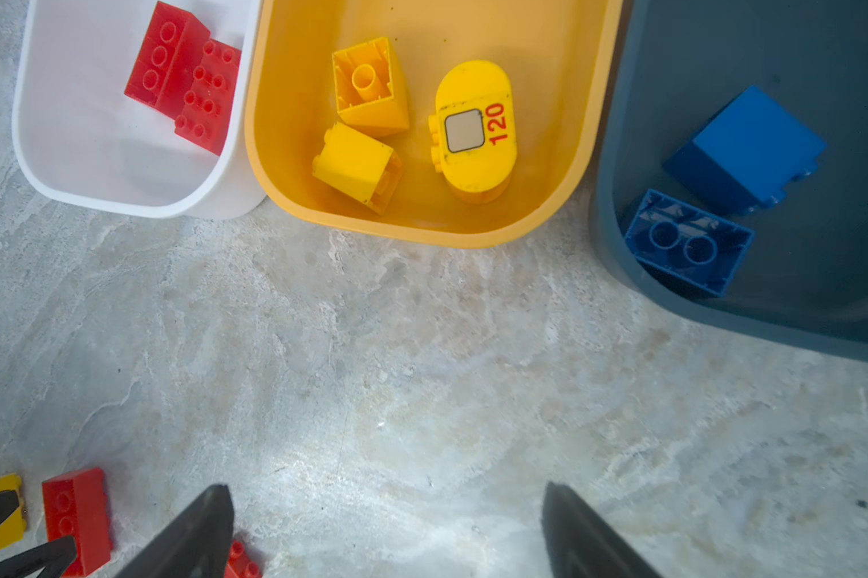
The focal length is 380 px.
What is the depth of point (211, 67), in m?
0.253
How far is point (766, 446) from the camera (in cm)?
19.0
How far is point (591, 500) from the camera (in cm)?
20.8
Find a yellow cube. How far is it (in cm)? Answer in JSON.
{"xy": [357, 165], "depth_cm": 21.1}
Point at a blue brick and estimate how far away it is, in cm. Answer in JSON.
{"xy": [753, 151], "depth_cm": 16.6}
